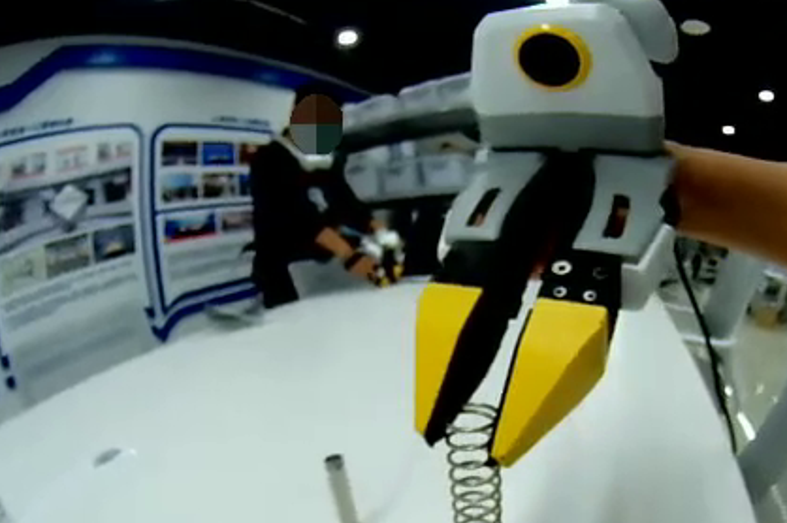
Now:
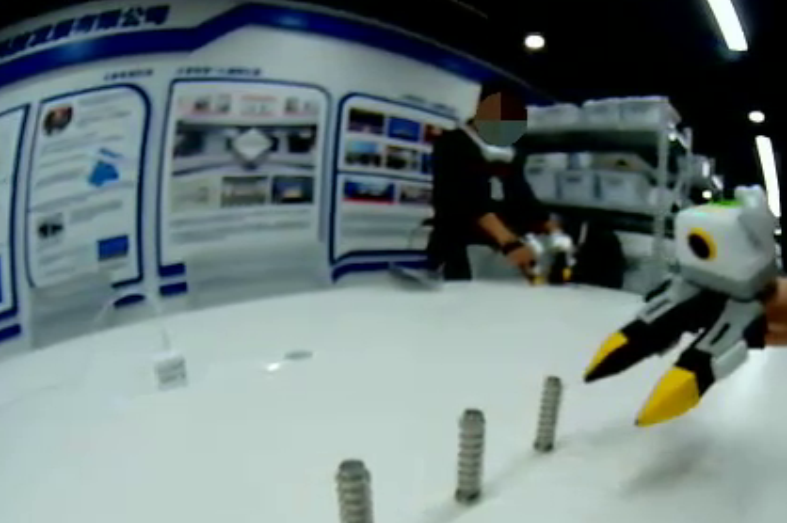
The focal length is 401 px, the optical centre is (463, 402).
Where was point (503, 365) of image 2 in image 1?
[314, 414]
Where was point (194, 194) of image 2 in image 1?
[21, 270]
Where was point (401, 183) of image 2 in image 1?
[221, 211]
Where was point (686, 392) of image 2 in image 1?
moved
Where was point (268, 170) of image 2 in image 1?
[87, 227]
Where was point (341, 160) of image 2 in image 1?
[158, 200]
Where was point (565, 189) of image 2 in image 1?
[388, 183]
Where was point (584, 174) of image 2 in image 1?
[406, 163]
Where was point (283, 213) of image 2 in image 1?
[109, 270]
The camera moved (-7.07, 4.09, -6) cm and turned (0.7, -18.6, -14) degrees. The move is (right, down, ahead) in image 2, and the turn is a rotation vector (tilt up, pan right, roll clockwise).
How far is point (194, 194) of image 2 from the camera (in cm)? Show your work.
Match in image 1: (21, 270)
Lens distortion: too large to triangulate
Depth ≈ 144.9 cm
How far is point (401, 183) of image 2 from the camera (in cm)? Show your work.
Match in image 1: (221, 211)
Lens distortion: too large to triangulate
Depth ≈ 225.9 cm
